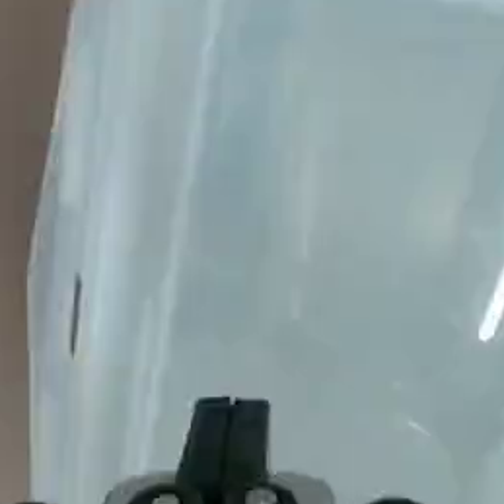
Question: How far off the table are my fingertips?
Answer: 17.9cm

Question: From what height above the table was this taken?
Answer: 30.2cm

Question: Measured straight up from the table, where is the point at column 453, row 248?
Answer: 3.4cm

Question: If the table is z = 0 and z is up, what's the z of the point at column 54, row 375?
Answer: 0.0cm

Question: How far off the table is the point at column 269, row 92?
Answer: 4.1cm

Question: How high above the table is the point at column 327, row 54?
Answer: 3.7cm

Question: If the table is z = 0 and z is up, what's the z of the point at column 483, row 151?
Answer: 3.3cm

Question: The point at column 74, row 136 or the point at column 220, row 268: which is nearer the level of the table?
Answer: the point at column 74, row 136

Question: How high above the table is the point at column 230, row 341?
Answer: 4.8cm

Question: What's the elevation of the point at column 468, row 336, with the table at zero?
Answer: 3.8cm

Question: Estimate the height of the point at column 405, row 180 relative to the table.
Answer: 3.2cm

